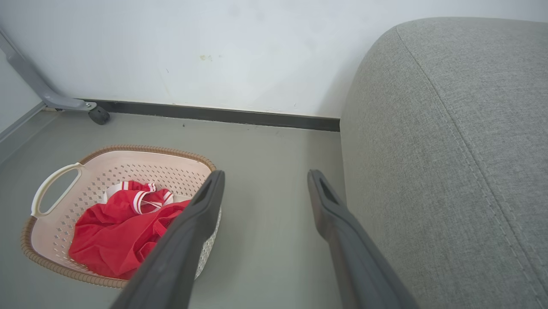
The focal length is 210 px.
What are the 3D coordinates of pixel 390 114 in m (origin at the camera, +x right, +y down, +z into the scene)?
(0.142, -0.070, 0.250)

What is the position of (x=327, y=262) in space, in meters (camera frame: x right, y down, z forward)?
(0.107, 0.177, 0.408)

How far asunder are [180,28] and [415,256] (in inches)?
24.05

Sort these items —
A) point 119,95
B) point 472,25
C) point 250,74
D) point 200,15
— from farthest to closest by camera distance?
point 119,95 > point 250,74 > point 200,15 > point 472,25

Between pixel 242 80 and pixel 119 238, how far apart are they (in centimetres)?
45.3

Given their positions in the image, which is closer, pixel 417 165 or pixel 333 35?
pixel 417 165

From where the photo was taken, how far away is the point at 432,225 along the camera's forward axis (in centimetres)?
15.6

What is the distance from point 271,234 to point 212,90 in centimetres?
42.8

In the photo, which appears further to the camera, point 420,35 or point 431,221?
point 420,35

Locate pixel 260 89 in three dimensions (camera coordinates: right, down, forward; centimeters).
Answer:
(-3.7, -22.4, 56.6)

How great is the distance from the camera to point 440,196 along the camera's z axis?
0.157 meters

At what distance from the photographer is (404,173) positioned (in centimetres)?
20.1

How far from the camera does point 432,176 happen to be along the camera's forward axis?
169 millimetres

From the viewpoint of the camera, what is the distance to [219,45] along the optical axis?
493 mm

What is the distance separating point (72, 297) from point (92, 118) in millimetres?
549

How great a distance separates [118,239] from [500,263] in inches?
19.22

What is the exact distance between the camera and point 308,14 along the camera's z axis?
1.351 feet

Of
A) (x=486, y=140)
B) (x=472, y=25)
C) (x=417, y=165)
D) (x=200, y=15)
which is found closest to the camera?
(x=486, y=140)

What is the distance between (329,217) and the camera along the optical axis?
0.081m

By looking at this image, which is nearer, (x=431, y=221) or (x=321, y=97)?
(x=431, y=221)

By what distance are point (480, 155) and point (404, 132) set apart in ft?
0.256

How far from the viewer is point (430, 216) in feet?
0.527

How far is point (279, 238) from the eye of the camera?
44.1cm
